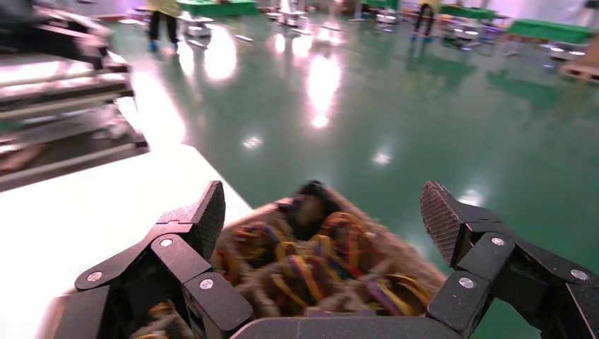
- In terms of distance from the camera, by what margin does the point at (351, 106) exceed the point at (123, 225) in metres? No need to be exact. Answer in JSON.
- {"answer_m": 2.2}
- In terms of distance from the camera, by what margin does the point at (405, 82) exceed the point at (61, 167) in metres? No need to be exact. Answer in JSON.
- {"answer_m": 2.3}
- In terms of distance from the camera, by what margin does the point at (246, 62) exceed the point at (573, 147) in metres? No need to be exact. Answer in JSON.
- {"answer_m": 1.3}
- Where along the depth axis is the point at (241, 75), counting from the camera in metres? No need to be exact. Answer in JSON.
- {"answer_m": 3.5}
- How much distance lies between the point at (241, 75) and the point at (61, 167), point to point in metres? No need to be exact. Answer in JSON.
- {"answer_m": 2.5}
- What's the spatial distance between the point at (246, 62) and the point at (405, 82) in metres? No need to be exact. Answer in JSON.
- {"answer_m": 1.9}
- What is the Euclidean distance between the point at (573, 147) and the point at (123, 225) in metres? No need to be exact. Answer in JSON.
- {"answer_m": 3.2}
